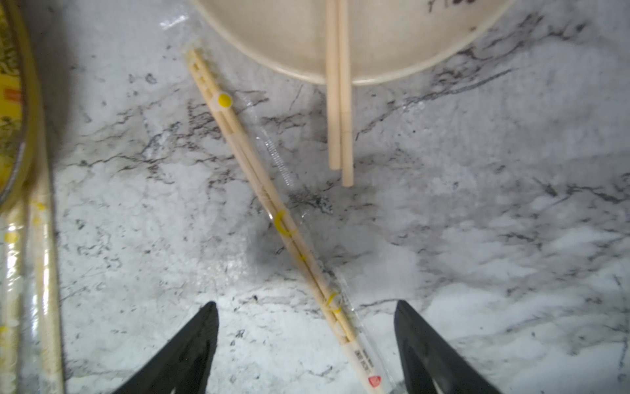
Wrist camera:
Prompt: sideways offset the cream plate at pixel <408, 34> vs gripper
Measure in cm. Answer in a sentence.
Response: Lining my fingers up with the cream plate at pixel <408, 34> takes a sideways move of 4.2 centimeters right.

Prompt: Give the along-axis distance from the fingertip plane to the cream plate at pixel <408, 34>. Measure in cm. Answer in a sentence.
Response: The gripper's remaining advance to be level with the cream plate at pixel <408, 34> is 4.8 centimeters.

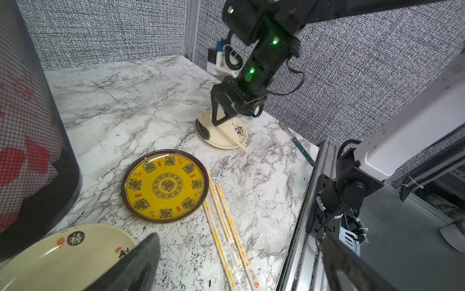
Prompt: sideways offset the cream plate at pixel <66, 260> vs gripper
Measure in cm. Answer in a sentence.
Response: Lining my fingers up with the cream plate at pixel <66, 260> takes a sideways move of 21.5 centimeters left.

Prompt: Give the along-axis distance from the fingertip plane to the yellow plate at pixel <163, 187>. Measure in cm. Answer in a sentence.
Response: The gripper's remaining advance to be level with the yellow plate at pixel <163, 187> is 17.8 centimeters.

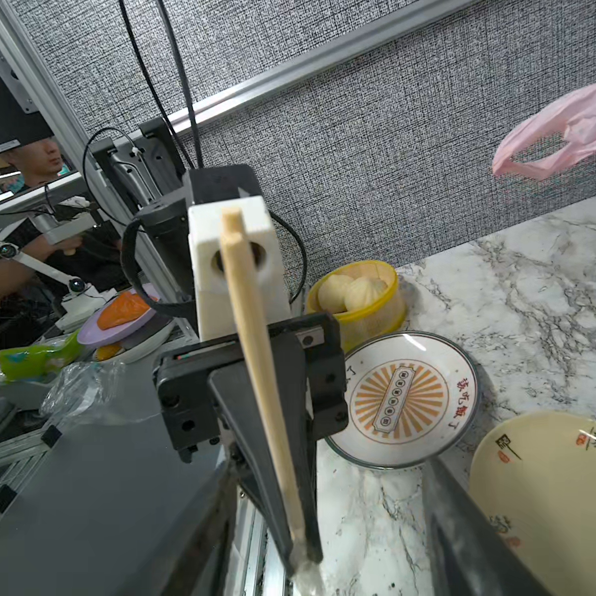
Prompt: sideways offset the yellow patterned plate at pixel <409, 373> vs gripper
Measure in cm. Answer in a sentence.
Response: Lining my fingers up with the yellow patterned plate at pixel <409, 373> takes a sideways move of 10.5 centimeters right.

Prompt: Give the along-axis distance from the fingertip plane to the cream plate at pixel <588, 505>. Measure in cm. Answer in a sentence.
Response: The gripper's remaining advance to be level with the cream plate at pixel <588, 505> is 10.9 centimeters.

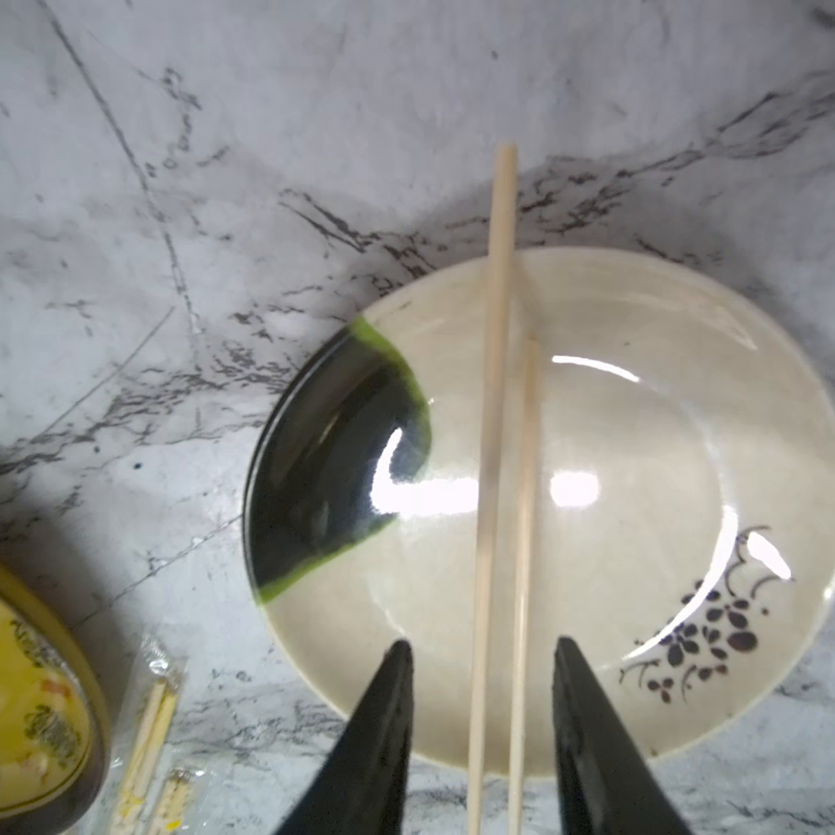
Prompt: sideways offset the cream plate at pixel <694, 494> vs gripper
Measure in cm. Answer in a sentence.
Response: Lining my fingers up with the cream plate at pixel <694, 494> takes a sideways move of 5.6 centimeters right.

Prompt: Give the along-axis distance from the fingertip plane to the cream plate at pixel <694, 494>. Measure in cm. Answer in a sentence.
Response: The gripper's remaining advance to be level with the cream plate at pixel <694, 494> is 4.1 centimeters.

